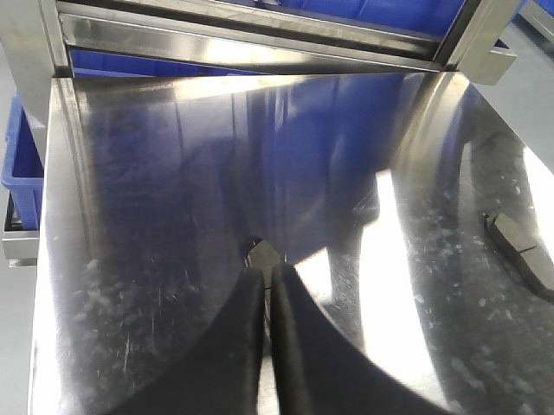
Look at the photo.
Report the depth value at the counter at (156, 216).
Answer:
416mm or so.
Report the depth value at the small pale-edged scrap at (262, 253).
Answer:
397mm or so.
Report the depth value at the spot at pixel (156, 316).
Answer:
351mm or so.
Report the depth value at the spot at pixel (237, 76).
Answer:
590mm or so.
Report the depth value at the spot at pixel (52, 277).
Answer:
358mm or so.
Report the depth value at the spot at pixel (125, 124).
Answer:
494mm or so.
